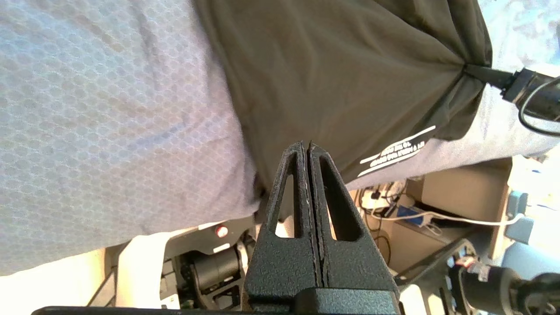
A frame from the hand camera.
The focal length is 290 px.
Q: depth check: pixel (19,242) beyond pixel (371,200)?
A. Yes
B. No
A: B
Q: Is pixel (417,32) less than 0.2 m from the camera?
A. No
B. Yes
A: A
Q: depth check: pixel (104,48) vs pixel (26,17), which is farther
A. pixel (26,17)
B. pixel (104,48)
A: B
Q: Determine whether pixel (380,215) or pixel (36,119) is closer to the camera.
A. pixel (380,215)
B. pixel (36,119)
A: B
